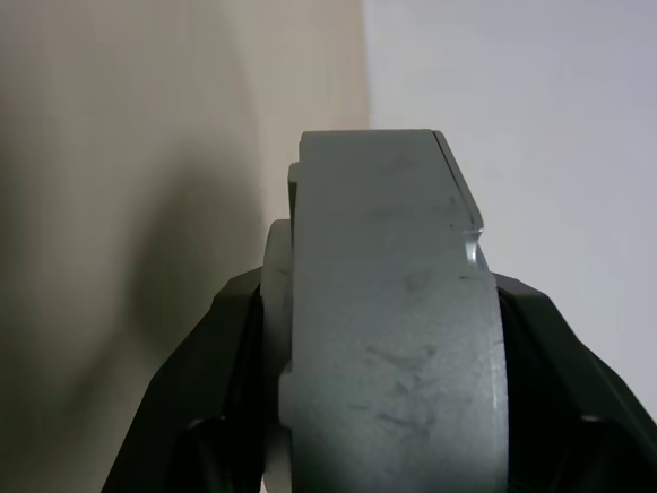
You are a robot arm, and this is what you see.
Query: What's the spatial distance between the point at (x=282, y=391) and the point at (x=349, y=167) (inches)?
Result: 1.5
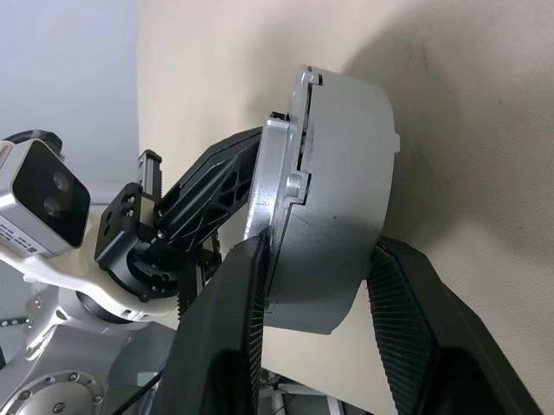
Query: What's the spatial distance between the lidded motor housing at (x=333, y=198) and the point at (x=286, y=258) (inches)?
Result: 0.8
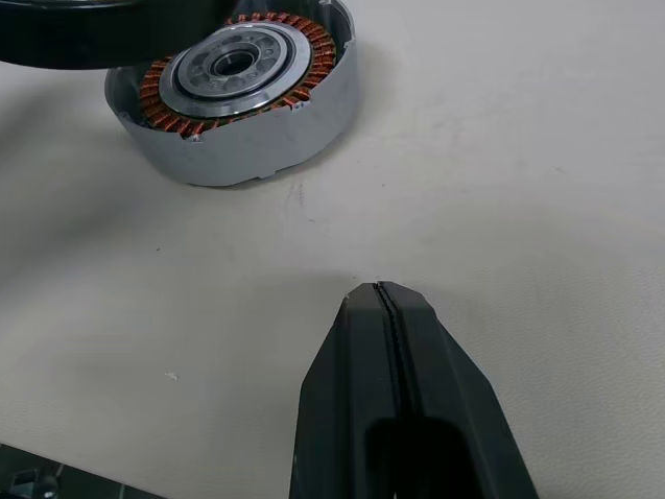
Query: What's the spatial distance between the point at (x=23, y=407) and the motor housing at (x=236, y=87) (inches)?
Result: 4.9
